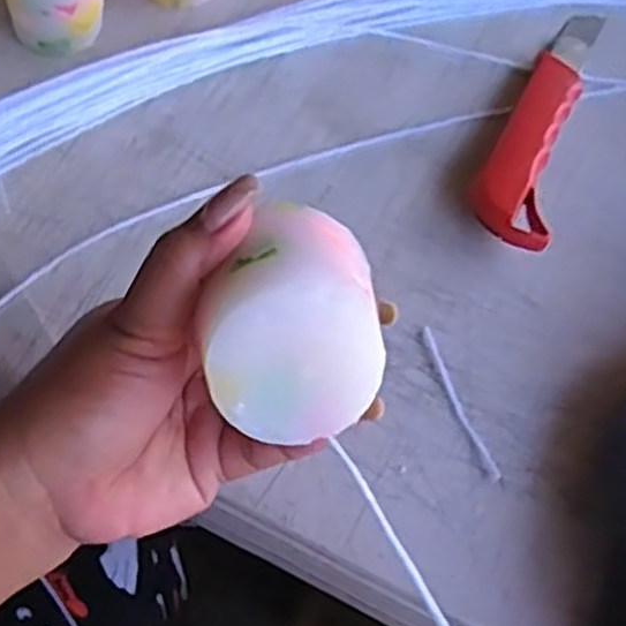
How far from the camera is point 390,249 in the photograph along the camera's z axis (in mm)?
451

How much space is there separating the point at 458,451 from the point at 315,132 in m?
0.19

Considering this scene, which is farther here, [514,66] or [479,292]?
[514,66]

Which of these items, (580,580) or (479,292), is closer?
(580,580)

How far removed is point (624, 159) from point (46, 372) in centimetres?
35.0

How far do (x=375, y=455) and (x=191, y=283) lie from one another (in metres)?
0.17

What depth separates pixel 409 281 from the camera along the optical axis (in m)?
0.44

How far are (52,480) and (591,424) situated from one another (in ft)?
0.85

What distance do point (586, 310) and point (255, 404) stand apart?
0.25 meters

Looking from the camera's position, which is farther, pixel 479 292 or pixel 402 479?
pixel 479 292

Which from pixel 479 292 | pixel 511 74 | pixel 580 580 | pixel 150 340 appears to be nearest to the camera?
pixel 150 340

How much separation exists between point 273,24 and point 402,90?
0.253ft

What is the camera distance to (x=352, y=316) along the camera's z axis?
0.24 metres

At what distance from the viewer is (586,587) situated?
0.38 metres

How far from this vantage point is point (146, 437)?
27.5 centimetres

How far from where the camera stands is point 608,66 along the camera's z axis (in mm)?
536

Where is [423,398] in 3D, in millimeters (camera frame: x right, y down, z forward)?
(48, 41, 414)

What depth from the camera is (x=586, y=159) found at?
504 millimetres

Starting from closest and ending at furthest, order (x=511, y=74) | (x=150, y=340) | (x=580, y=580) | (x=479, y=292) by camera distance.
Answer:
(x=150, y=340) < (x=580, y=580) < (x=479, y=292) < (x=511, y=74)

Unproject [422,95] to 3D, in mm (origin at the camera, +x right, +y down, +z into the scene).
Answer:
(53, -111, 504)

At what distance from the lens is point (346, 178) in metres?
0.47

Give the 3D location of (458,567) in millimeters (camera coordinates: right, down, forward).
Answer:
(60, 109, 378)

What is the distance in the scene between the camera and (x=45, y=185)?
43.6 centimetres
